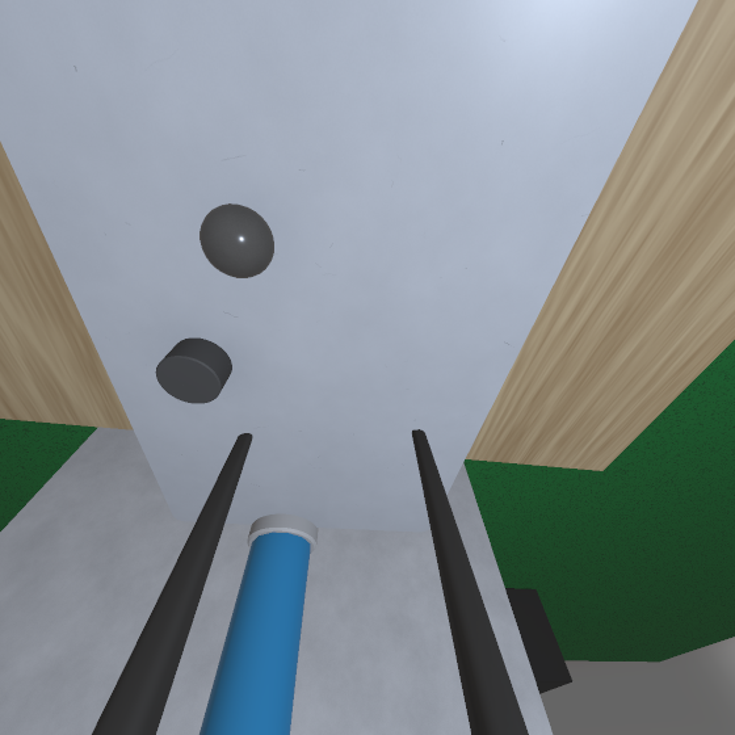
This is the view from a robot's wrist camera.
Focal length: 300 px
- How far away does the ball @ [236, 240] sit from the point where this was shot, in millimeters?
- 159 millimeters
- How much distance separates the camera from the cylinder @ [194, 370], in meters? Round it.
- 0.22 meters
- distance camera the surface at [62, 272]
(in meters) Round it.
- 0.20 meters
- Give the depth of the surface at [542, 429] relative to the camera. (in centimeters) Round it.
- 31 centimeters
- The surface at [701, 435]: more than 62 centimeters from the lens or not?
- yes
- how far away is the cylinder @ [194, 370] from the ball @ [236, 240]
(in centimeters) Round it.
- 11 centimeters
